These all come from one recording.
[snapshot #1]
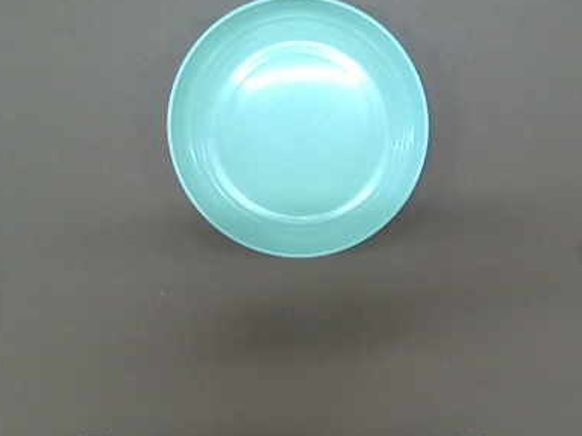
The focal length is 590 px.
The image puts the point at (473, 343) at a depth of 49 cm.
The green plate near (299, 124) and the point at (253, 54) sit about 6 cm from each other.
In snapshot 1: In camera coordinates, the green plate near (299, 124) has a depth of 47 cm.
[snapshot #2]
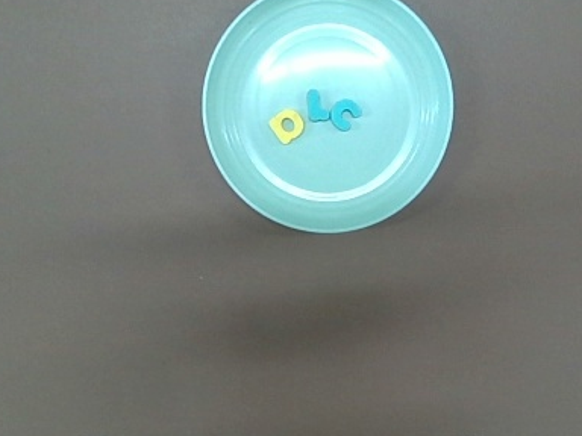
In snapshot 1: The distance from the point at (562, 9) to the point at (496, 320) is 26 cm.
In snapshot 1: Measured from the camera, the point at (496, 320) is 49 cm away.
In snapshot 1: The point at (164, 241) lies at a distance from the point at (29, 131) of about 14 cm.
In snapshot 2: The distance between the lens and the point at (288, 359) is 53 cm.
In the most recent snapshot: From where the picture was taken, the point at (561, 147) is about 49 cm away.
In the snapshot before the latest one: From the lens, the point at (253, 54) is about 46 cm away.
